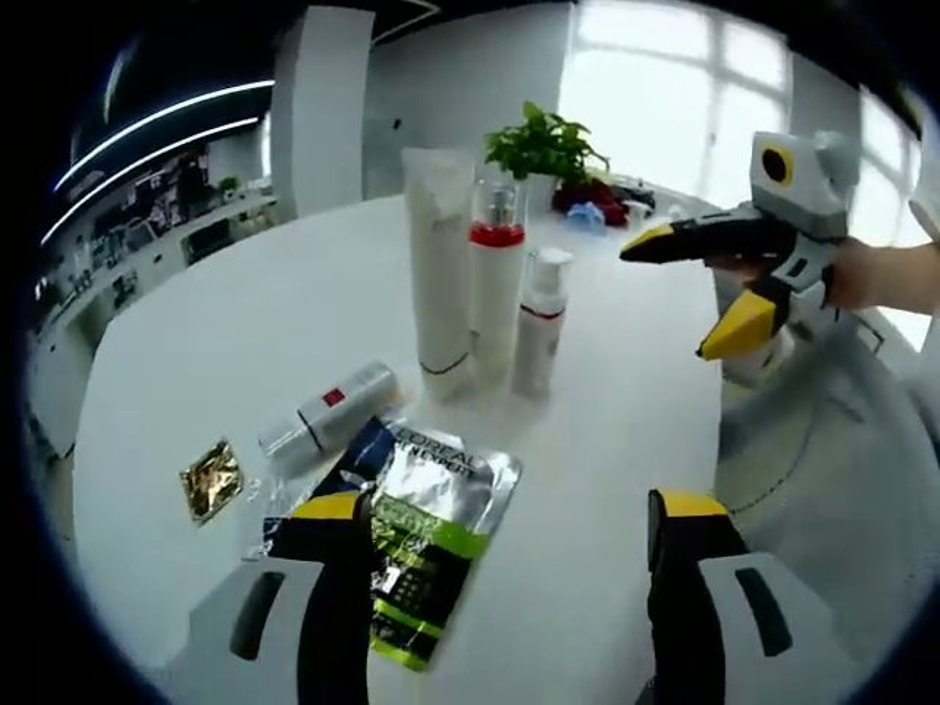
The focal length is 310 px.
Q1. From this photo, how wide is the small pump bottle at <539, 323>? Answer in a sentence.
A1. The real-world width of the small pump bottle at <539, 323> is close to 3.2cm.

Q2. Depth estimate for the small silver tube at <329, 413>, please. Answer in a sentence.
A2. Looking through the camera, the small silver tube at <329, 413> is about 19.5cm away.

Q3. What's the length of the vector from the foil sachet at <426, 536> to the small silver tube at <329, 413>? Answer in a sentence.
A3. Measured in 3D, the distance from the foil sachet at <426, 536> to the small silver tube at <329, 413> is 10.8cm.

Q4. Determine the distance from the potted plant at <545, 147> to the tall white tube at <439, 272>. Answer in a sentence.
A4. The direct distance between the potted plant at <545, 147> and the tall white tube at <439, 272> works out to 81.9cm.

